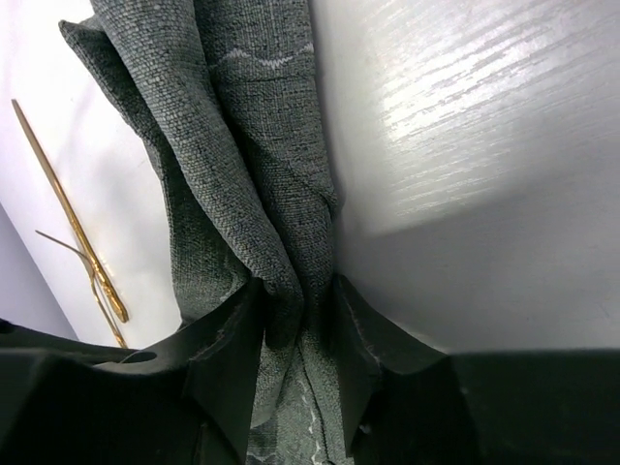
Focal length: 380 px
Prompt: How long would a straight line from the surface at [543, 46] to the surface at [215, 288] be?
Response: That's roughly 12.0 cm.

Prompt: Find the distance between the surface at [417, 335] and the surface at [239, 357].
Response: They're about 7.5 cm apart.

Prompt: Estimate the camera's range to the surface at [543, 46].
Response: Roughly 7.7 cm.

Prompt: Which of the surface at [403, 300] and the surface at [239, 357] is the camera farther from?
Response: The farther one is the surface at [403, 300].

Prompt: Give me the depth of the surface at [215, 288].
Response: Looks like 14.2 cm.

Prompt: Is the camera more than 6.3 cm away from the surface at [201, 236]?
Response: Yes

Prompt: Say the depth of the surface at [433, 28].
Response: Somewhere near 8.9 cm.

Prompt: Range to the surface at [417, 335]?
Response: 13.2 cm, roughly.

